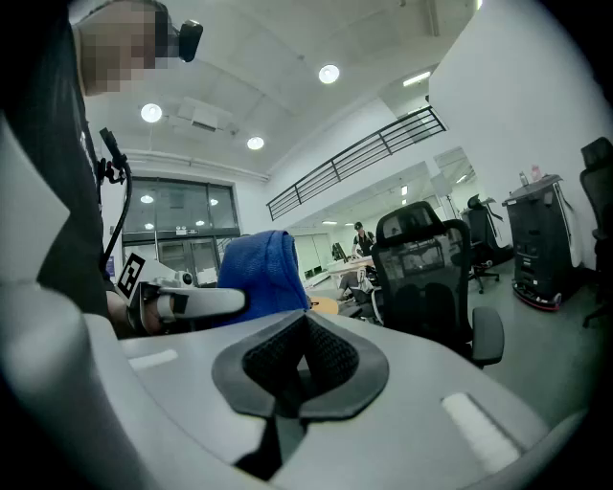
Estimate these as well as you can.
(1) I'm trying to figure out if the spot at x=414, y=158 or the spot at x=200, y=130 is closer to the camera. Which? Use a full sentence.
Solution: Looking at the spot at x=414, y=158 and the spot at x=200, y=130, what sits nearer the lens is the spot at x=414, y=158.
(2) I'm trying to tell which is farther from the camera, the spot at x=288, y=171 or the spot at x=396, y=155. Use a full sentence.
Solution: Comparing the spot at x=288, y=171 with the spot at x=396, y=155, the object at greater depth is the spot at x=288, y=171.
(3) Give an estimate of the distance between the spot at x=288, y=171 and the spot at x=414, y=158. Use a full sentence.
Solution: Between the spot at x=288, y=171 and the spot at x=414, y=158, the distance is 3.98 meters.
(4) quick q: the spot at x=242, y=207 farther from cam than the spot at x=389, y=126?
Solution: Yes
